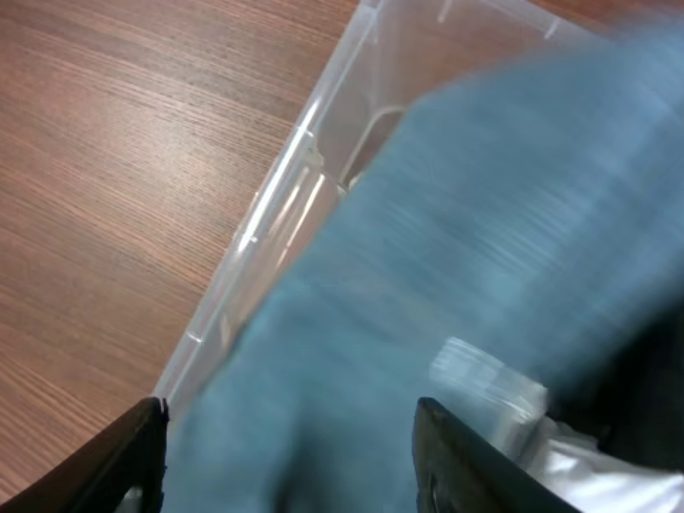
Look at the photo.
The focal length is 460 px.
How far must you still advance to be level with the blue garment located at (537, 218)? 11.8 cm
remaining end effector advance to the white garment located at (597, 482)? 8.0 cm
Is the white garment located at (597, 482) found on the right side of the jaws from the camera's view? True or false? True
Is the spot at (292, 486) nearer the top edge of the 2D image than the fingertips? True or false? False
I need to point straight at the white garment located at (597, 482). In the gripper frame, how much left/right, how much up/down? 14.7 cm to the right; 12.2 cm down
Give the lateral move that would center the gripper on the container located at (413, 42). 8.3 cm to the right
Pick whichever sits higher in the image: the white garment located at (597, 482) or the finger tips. The finger tips
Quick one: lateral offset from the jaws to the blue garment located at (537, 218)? 10.7 cm to the right
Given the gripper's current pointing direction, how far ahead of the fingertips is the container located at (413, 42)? 28.1 cm
